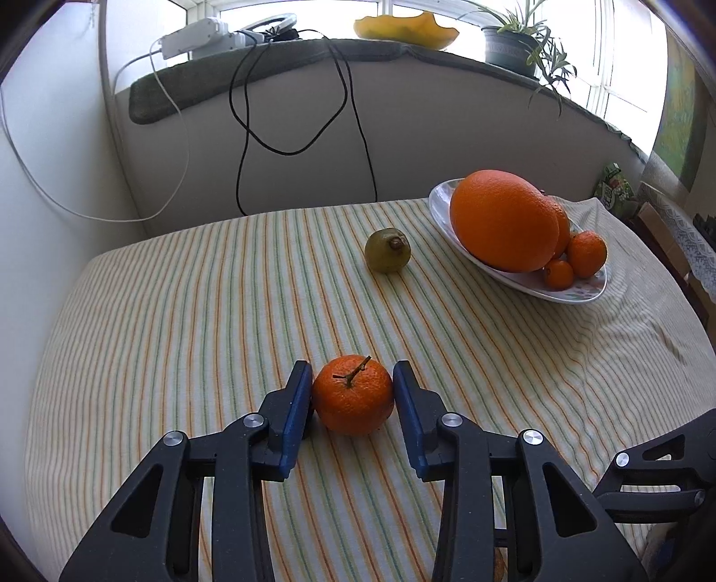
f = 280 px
If a robot wrongly reported which side of the large orange seen at 503,221 the green fruit seen at 386,251 is on, what did it report, left or right?
a. right
b. left

a.

Would moving the large orange seen at 503,221 a bit to the left, as the camera sees it, bring it sideways closer to the green fruit seen at 386,251?
a. yes
b. no

a.

If a pan meant to centre the cloth seen at 177,330 went the right way but far too far, which edge of the view would the cloth seen at 177,330 drift toward, right or left?
a. right
b. left

a.

